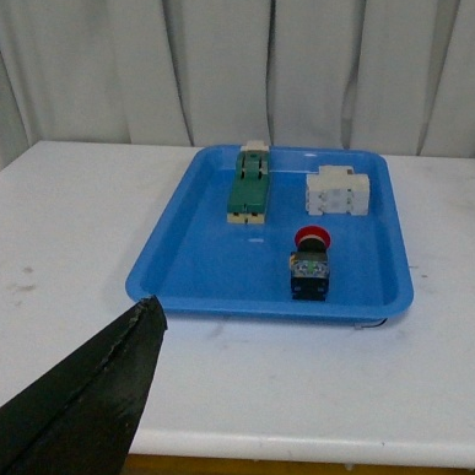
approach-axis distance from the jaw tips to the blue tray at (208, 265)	33.6 cm
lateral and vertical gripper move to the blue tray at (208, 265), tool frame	Left 11.6 cm, then down 24.9 cm
